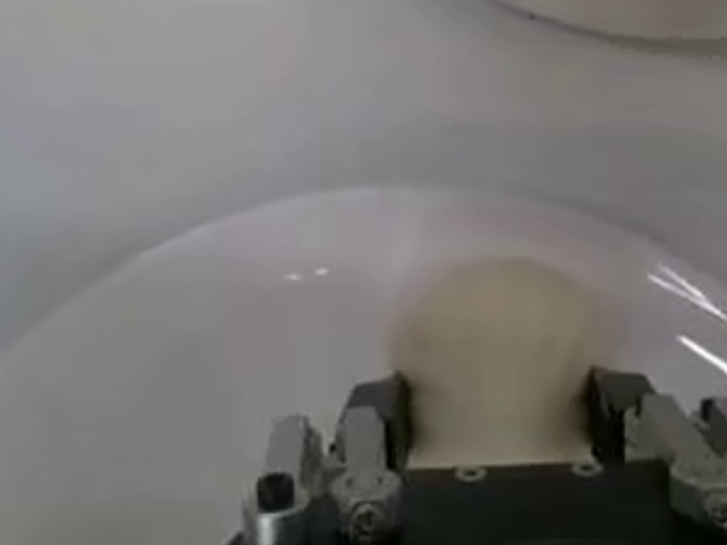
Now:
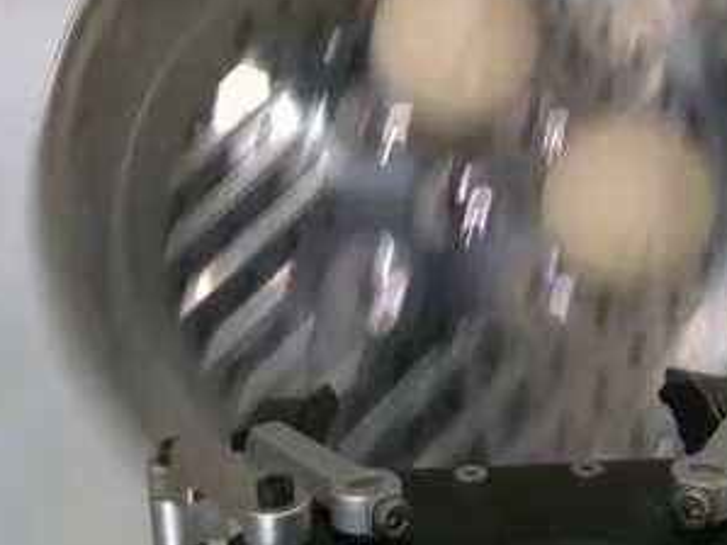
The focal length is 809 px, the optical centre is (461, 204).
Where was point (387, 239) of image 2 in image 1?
out of view
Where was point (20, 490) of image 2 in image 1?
out of view
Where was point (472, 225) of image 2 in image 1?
out of view
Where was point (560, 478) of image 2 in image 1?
on the gripper
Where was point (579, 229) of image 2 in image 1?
out of view
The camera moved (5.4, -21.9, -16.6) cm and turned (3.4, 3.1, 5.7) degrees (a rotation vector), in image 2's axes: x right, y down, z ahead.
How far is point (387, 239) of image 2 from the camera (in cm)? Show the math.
In image 1: out of view, so can't triangulate
Depth ≈ 34.7 cm
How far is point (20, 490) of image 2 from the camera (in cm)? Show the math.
In image 1: out of view, so can't triangulate
Depth ≈ 43.7 cm
